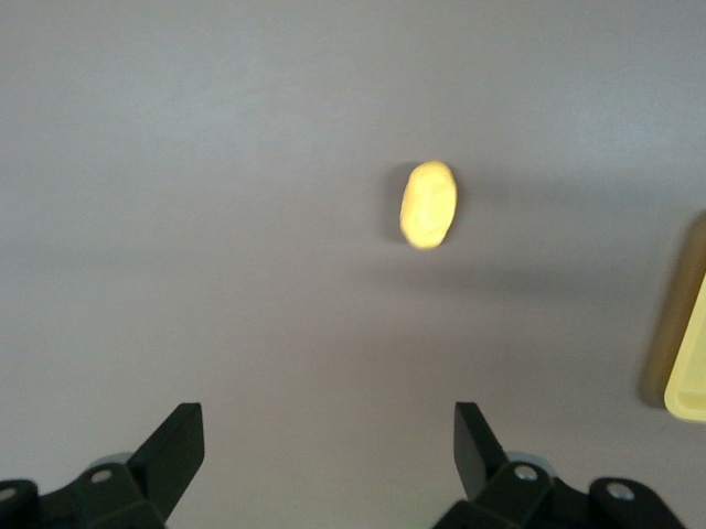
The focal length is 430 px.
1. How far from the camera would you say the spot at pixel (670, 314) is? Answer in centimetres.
49.9 cm.
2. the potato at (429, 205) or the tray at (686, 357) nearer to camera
The potato.
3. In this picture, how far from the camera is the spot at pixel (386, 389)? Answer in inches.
21.7 in.
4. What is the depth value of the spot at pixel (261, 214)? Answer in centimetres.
50.2 cm.
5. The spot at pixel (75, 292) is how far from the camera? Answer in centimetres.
54.6 cm.
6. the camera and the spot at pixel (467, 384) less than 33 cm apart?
No.
